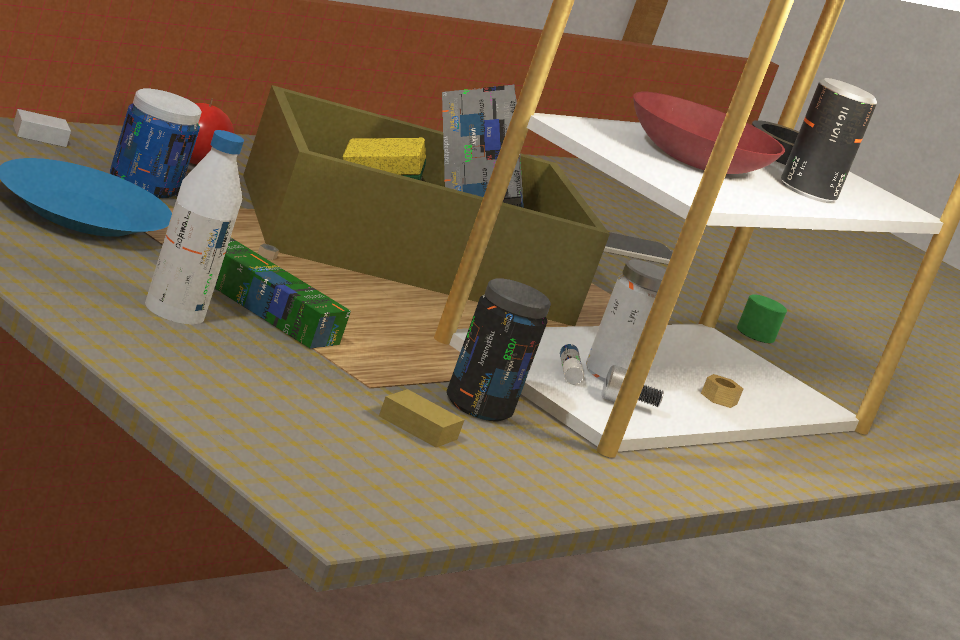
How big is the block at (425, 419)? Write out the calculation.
Actual span ≈ 7.9 cm
Opposite edges: (385, 398), (457, 437)
Span in pixels = sqrt((457 - 385)^2 + (437 - 398)^2) = 82 px
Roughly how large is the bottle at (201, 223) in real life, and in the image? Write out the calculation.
Actual span ≈ 19.6 cm
Opposite edges: (171, 320), (230, 132)
Span in pixels = sqrt((230 - 171)^2 + (320 - 132)^2) = 197 px
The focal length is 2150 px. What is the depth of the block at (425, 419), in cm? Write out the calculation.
Distance from the camera = focal length * actual span / span in pixels = 2150 * 7.9 / 82 = 207.1 cm
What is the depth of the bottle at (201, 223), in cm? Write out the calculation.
Distance from the camera = focal length * actual span / span in pixels = 2150 * 19.6 / 197 = 213.9 cm
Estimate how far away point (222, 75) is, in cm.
287.1
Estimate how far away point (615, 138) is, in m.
2.27
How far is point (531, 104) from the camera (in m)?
2.23
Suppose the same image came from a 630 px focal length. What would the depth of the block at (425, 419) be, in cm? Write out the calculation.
Distance from the camera = focal length * actual span / span in pixels = 630 * 7.9 / 82 = 60.7 cm
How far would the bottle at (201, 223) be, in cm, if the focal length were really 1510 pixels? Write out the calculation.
Distance from the camera = focal length * actual span / span in pixels = 1510 * 19.6 / 197 = 150.2 cm
